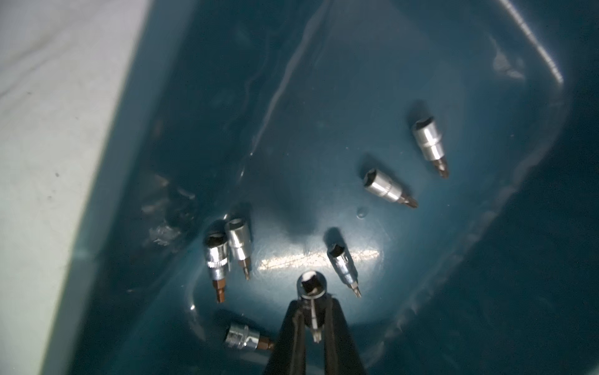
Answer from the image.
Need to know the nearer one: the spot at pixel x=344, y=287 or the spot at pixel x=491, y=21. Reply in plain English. Between the spot at pixel x=344, y=287 and the spot at pixel x=491, y=21, the one more in the foreground is the spot at pixel x=491, y=21.
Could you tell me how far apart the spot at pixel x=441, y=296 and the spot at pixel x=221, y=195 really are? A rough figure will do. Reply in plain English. The spot at pixel x=221, y=195 lies at a distance from the spot at pixel x=441, y=296 of about 14 centimetres.
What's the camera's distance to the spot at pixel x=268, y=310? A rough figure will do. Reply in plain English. Seen from the camera, the spot at pixel x=268, y=310 lies at a depth of 13 centimetres.
